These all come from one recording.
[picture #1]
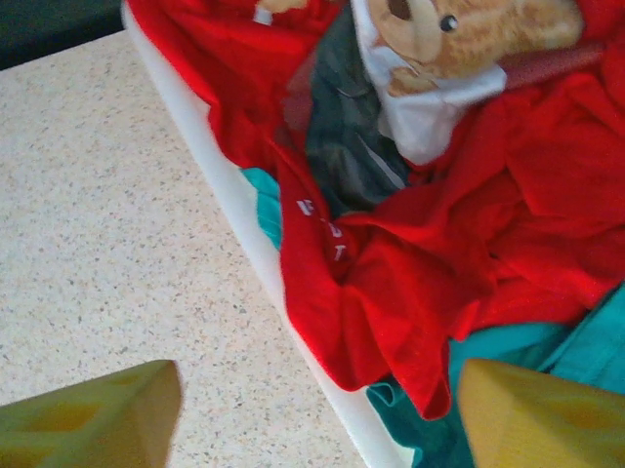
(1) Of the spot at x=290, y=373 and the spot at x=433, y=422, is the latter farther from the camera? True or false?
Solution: False
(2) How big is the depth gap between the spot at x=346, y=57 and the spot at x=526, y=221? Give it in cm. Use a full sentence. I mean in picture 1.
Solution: Depth-wise, the spot at x=346, y=57 exceeds the spot at x=526, y=221 by 3.4 cm.
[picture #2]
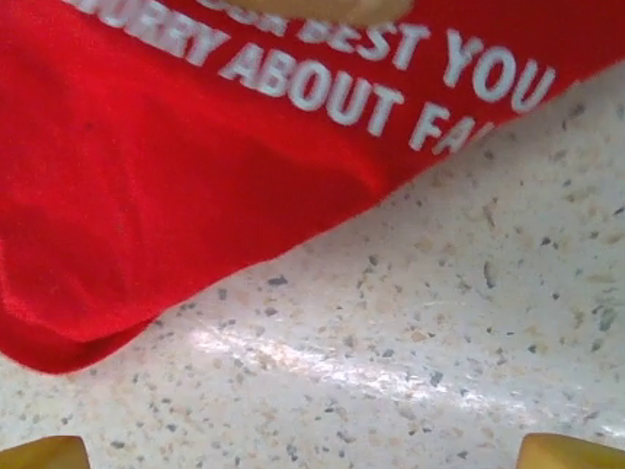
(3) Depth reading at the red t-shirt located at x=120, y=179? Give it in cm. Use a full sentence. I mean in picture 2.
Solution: The camera is separated from the red t-shirt located at x=120, y=179 by 15.2 cm.
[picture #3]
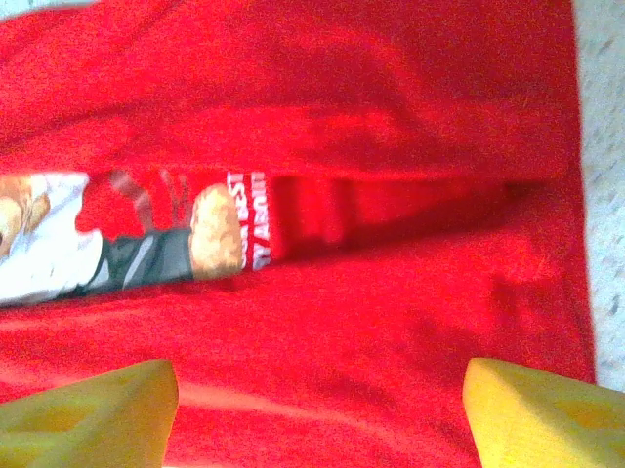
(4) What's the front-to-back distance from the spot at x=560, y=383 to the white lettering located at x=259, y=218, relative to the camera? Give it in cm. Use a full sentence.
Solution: The depth gap between the spot at x=560, y=383 and the farther white lettering located at x=259, y=218 is 12.1 cm.
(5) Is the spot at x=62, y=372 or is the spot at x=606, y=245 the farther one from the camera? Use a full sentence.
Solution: Of the pair the spot at x=62, y=372 and the spot at x=606, y=245, the one farther out is the spot at x=62, y=372.
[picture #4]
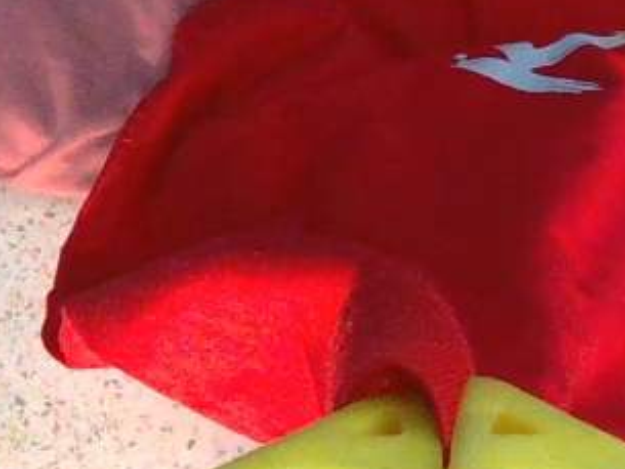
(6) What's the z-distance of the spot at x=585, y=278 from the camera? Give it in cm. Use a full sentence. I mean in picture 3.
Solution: The camera sees the spot at x=585, y=278 at a depth of 15.7 cm.
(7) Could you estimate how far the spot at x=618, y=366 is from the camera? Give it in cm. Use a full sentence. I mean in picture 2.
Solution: The distance between the lens and the spot at x=618, y=366 is 12.7 cm.
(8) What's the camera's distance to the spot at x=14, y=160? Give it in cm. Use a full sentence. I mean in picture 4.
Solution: The range from the camera to the spot at x=14, y=160 is 32.5 cm.
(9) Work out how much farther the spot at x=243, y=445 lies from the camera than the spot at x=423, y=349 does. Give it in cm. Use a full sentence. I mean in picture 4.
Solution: The spot at x=243, y=445 is more remote from the camera than the spot at x=423, y=349 by 27.2 cm.
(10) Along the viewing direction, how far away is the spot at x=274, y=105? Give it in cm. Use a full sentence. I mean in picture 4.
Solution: From where the picture was taken, the spot at x=274, y=105 is about 28.9 cm away.
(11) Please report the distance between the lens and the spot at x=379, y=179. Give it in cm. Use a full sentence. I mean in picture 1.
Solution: The camera sees the spot at x=379, y=179 at a depth of 20.6 cm.
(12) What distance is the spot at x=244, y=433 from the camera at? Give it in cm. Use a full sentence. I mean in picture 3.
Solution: The camera sees the spot at x=244, y=433 at a depth of 19.8 cm.
